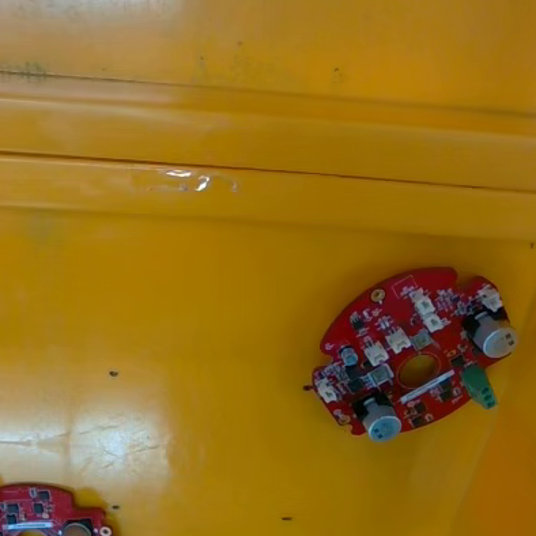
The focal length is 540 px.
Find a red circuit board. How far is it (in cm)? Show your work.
Pixel: (376, 319)
Opposite edges: (327, 406), (497, 292)
Apparent size = √((497 − 327)² + (406 − 292)²) = 205 px
True size ≈ 9.0 cm
Depth = focal length × true size / apparent size = 540 × 9.0 / 205 = 23.7 cm
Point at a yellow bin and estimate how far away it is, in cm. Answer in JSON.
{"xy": [174, 336], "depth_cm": 24.9}
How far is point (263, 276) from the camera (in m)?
0.237
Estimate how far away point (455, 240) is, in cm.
23.1
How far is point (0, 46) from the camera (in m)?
0.198
